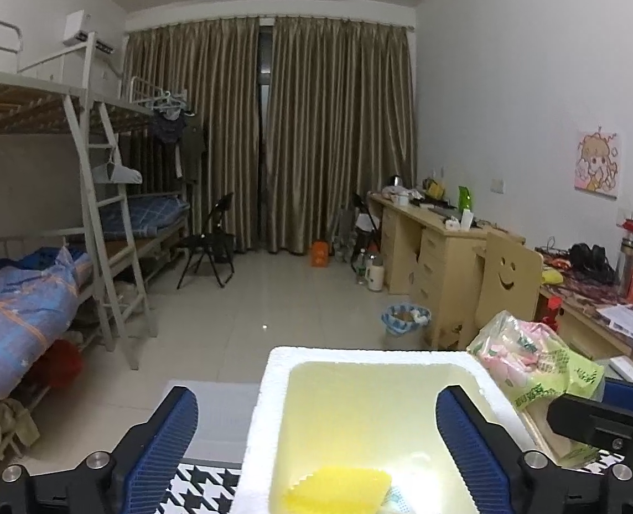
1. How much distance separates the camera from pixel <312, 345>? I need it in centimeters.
Approximately 198.9 centimeters.
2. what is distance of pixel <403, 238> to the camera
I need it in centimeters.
Approximately 261.1 centimeters.
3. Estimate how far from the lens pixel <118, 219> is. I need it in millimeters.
Approximately 2715 millimeters.
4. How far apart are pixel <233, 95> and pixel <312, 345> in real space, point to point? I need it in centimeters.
Approximately 281.8 centimeters.
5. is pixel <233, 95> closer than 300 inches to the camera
Yep.
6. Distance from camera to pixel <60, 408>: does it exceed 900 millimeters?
Yep.
